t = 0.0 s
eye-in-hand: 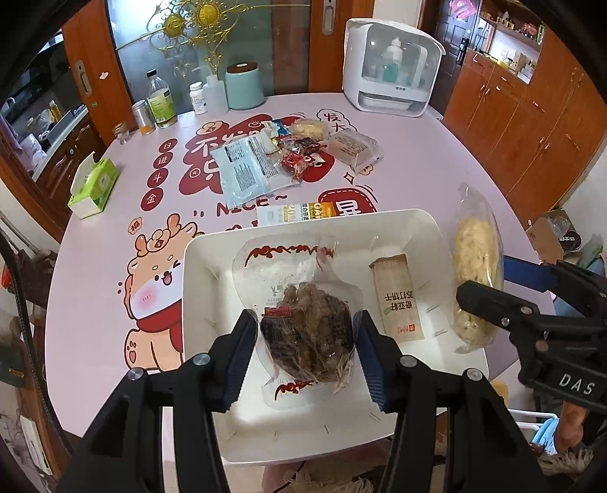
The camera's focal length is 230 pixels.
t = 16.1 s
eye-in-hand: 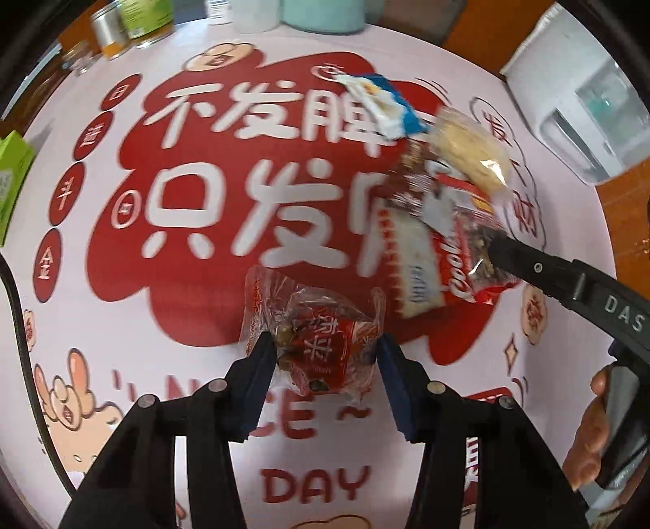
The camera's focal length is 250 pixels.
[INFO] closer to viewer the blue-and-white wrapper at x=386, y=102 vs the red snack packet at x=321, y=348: the red snack packet
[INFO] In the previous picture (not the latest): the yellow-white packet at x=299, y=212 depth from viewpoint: 353 mm
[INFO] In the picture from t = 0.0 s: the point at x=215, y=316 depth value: 283 mm
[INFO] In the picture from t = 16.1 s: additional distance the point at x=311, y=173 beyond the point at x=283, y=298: 23 mm
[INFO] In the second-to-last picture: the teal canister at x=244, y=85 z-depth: 493 mm
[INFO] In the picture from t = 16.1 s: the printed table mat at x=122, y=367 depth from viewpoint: 112 mm
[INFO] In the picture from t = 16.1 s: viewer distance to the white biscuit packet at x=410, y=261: 141 mm
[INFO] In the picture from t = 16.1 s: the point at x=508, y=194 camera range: 184 mm
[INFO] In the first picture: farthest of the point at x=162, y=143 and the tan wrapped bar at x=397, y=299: the point at x=162, y=143
